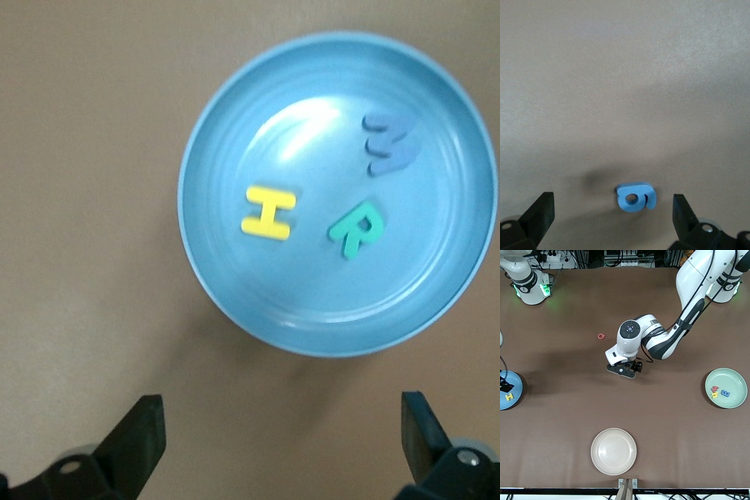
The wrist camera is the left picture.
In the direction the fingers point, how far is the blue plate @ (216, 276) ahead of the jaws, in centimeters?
10 centimeters or so.

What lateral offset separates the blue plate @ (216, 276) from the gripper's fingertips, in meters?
I'd say 0.05 meters left.

